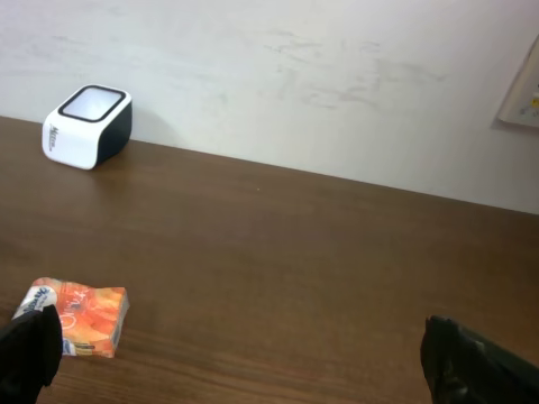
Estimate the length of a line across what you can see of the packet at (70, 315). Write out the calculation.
True span ≈ 5.4 cm
Edge pixels: (65, 354), (75, 283)
Span in the image = √((75 - 65)² + (354 - 283)²) = 72 px
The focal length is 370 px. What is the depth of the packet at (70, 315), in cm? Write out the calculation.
Distance from the camera = focal length · true span / span in the image = 370 · 5.4 / 72 = 27.8 cm
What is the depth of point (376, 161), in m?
0.606
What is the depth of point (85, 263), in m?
0.355
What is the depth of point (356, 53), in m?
0.532
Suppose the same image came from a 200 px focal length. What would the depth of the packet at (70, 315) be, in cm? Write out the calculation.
Distance from the camera = focal length · true span / span in the image = 200 · 5.4 / 72 = 15.0 cm
